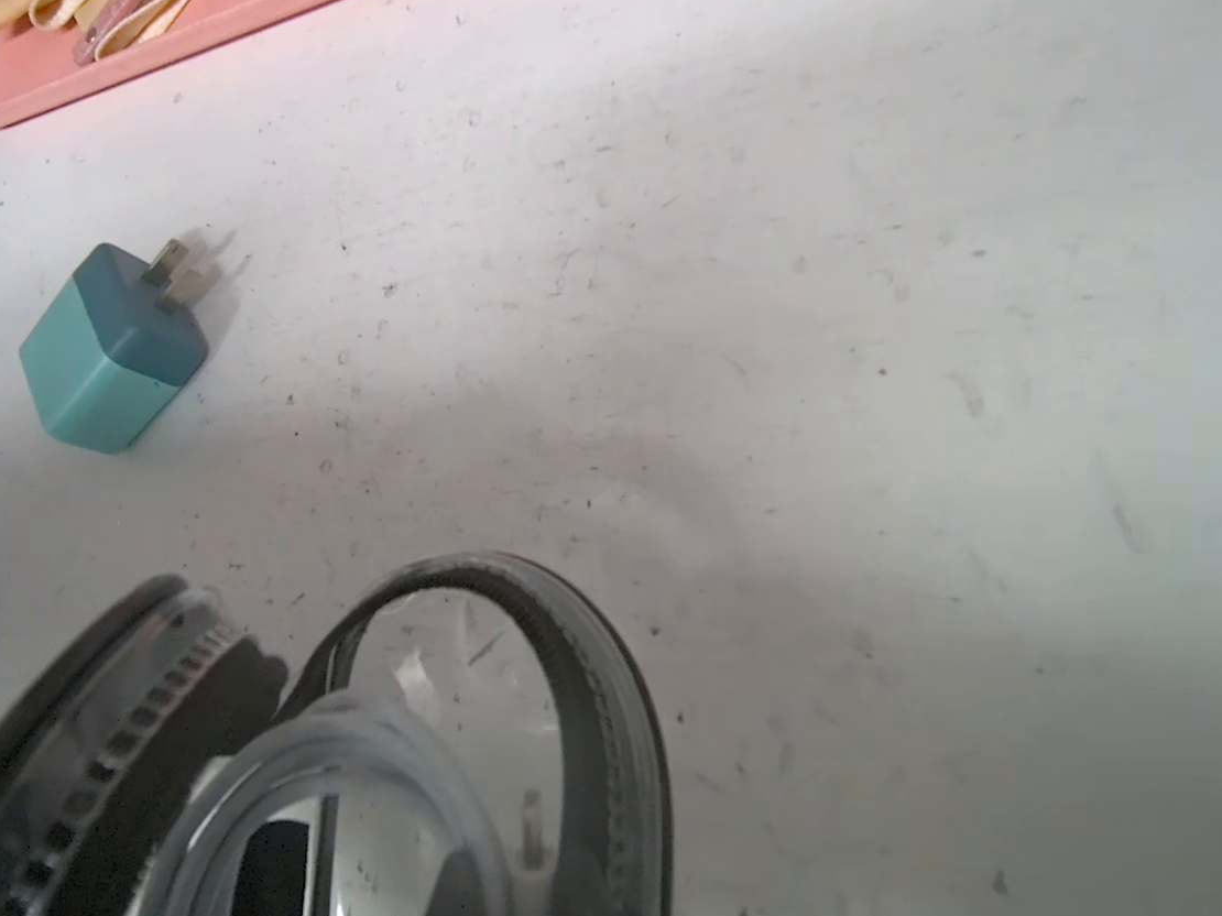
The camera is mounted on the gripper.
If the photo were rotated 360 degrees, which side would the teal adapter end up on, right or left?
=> left
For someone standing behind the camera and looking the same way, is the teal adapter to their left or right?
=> left
